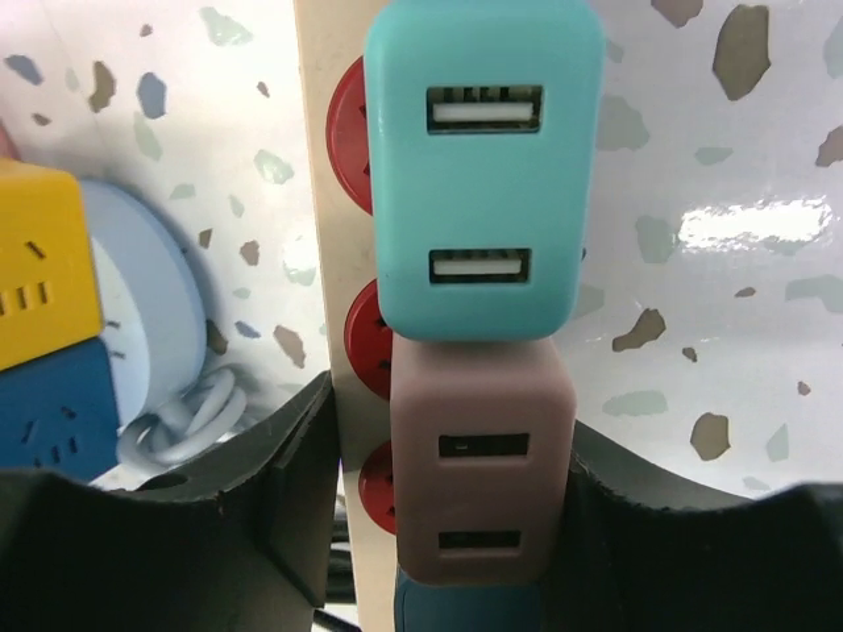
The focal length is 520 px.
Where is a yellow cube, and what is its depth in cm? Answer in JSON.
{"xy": [48, 277], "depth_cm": 16.6}
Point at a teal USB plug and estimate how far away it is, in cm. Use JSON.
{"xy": [484, 86], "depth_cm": 6.4}
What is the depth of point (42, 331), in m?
0.17
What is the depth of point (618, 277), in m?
0.16
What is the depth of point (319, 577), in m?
0.11
